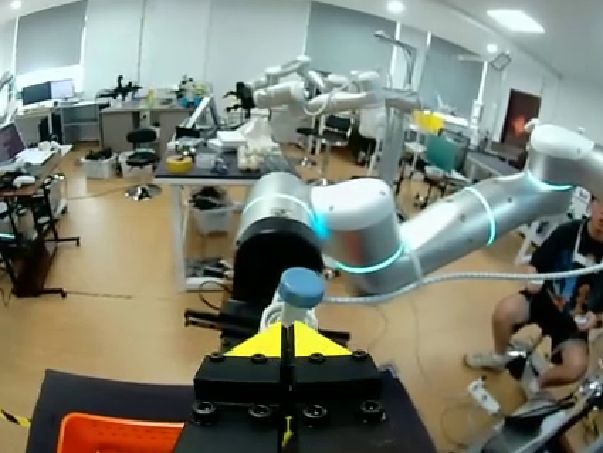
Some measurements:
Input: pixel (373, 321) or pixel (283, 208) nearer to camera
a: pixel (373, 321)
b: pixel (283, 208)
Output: b
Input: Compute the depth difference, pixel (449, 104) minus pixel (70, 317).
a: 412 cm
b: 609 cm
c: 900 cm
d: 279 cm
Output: a
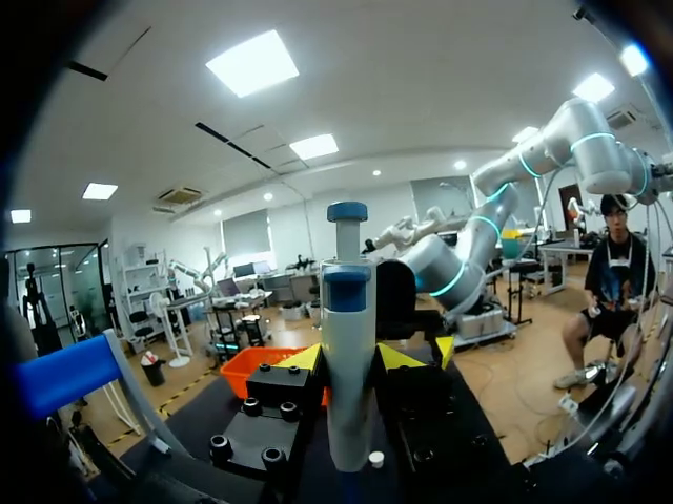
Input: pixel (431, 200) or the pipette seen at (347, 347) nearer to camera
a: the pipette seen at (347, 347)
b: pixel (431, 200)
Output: a
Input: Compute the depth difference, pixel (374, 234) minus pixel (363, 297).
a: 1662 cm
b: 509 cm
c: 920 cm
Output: b
